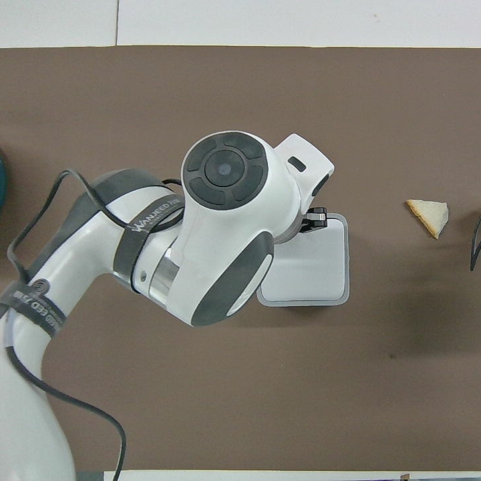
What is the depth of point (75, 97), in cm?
88.7
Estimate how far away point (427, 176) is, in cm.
87.5
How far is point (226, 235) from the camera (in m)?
0.375
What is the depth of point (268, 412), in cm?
82.1
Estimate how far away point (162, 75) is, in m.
0.892
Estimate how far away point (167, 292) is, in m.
0.396
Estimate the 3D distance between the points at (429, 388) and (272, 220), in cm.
56.0
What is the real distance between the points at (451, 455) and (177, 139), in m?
0.771
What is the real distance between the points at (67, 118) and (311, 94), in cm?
47.4
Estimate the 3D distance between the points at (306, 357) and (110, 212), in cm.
52.6
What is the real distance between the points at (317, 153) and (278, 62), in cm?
45.8
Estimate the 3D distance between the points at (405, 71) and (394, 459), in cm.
72.3
